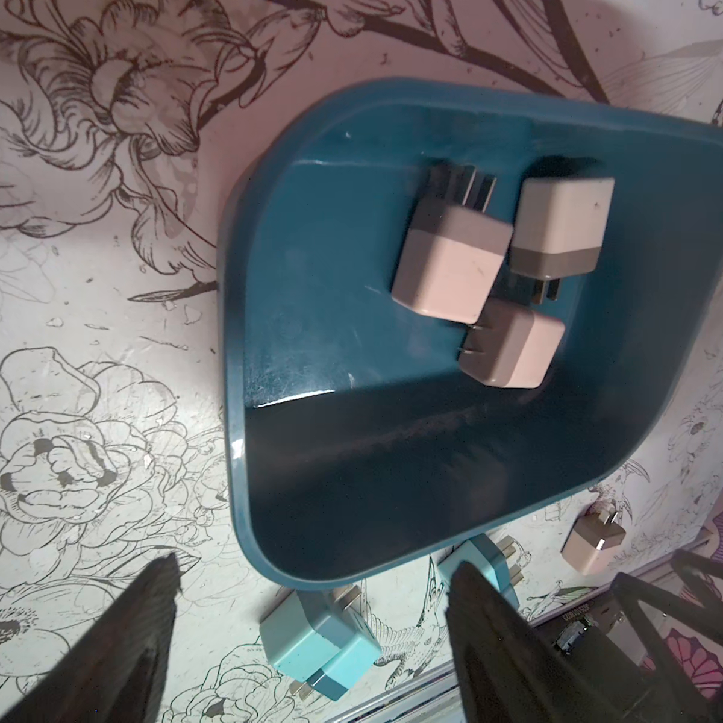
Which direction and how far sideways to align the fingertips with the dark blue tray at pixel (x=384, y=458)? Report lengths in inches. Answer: Right by 1.4 inches
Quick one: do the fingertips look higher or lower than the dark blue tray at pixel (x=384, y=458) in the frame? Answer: Lower
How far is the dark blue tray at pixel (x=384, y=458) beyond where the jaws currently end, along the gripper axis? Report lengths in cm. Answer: 11.0 centimetres
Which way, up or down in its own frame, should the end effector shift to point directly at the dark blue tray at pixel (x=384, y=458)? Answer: Down
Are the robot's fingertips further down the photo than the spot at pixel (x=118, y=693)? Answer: No
